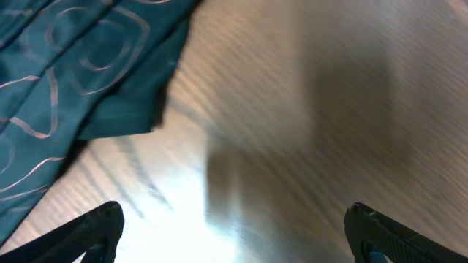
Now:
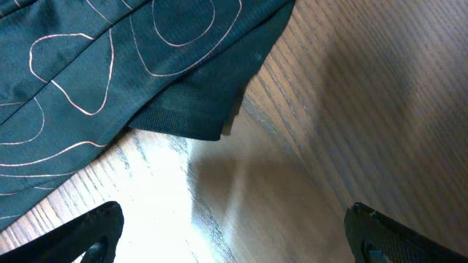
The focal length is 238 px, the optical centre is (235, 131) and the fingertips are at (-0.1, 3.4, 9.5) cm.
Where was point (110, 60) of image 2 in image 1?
[54, 91]
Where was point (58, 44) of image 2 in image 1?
[11, 89]
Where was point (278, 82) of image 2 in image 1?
[192, 78]
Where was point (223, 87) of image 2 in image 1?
[145, 91]
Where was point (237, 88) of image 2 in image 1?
[157, 90]
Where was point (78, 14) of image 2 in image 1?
[22, 64]
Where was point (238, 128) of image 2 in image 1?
[168, 120]
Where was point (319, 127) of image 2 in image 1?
[233, 105]
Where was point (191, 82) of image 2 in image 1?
[118, 94]
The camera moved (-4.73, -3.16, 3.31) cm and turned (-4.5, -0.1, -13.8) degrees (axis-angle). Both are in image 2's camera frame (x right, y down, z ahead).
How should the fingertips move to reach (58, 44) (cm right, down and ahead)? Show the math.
Match in image 1: (11, 89)
Lens distortion: small
Without the rotation = (11, 89) rotated by (4.5, 0.1, 13.8) degrees = (25, 16)
Parallax in x = 25 - 58 = -33 px
Pixels from centre = 25 - 235 = -210 px
Depth = (focal length × move right - pixels from centre × move ahead) / parallax = (238 × (-4.73) - (-210) × 3.31) / (-33) = (-1125.74 - (-695.1)) / (-33) = -430.64 / (-33) = 13.0 cm
Right of the camera = (x - centre x) × depth / focal length = (58 - 235) × 13.0 / 238 = -9.7 cm
Down from the camera = (y - centre y) × depth / focal length = (44 - 131) × 13.0 / 238 = -4.8 cm
Offset = (right, down, depth) - fingertips = (-9.7, -4.8, 13.0) - (-0.1, 3.4, 9.5) = (-9.6, -8.2, 3.5) cm
Between the fingers? no
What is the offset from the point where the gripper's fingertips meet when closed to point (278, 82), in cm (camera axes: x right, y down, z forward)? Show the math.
Match in image 1: (192, 78)
Lens distortion: small
Without the rotation = (192, 78) rotated by (4.5, 0.1, 13.8) degrees = (208, 49)
Parallax in x = 208 - 278 = -70 px
Pixels from centre = 208 - 235 = -27 px
Depth = (focal length × move right - pixels from centre × move ahead) / parallax = (238 × (-4.73) - (-27) × 3.31) / (-70) = (-1125.74 - (-89.37)) / (-70) = -1036.37 / (-70) = 14.8 cm
Right of the camera = (x - centre x) × depth / focal length = (278 - 235) × 14.8 / 238 = 2.7 cm
Down from the camera = (y - centre y) × depth / focal length = (82 - 131) × 14.8 / 238 = -3.0 cm
Offset = (right, down, depth) - fingertips = (2.7, -3.0, 14.8) - (-0.1, 3.4, 9.5) = (2.8, -6.4, 5.3) cm
Between the fingers? no
